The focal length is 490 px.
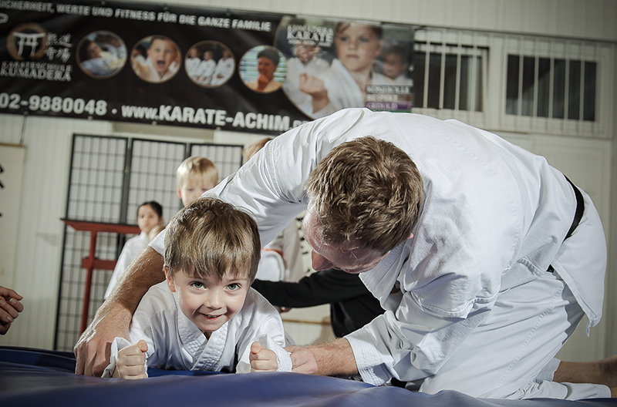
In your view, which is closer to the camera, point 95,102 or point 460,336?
point 460,336

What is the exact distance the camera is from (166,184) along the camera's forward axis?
3941 millimetres

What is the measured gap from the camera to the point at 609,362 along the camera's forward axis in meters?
1.68

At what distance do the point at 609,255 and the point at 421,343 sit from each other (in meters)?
3.80

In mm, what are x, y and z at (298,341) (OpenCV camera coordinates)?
(-83, 1101, 3908)

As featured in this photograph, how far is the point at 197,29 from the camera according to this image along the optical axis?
3.94m

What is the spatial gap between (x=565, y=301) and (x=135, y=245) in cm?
278

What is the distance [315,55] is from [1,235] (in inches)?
114

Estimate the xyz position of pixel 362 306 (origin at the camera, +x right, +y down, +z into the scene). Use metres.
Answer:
(0.22, 0.43, 2.02)

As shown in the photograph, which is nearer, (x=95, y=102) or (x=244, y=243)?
(x=244, y=243)

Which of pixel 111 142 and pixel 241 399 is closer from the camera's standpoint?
pixel 241 399

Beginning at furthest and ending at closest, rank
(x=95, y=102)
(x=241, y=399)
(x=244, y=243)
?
(x=95, y=102) → (x=244, y=243) → (x=241, y=399)

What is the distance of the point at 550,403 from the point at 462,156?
0.56 meters

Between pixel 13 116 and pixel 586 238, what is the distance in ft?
13.6

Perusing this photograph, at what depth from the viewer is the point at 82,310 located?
3.84 m

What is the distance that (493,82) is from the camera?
4199mm

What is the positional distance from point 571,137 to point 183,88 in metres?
3.29

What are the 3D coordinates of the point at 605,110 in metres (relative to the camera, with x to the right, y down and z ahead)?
(2.57, -0.81, 4.23)

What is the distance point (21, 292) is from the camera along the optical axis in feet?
12.7

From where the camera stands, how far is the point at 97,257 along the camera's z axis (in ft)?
12.8

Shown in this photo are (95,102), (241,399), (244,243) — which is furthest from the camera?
(95,102)

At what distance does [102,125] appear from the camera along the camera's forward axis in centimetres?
391

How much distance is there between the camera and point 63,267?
3.87 m
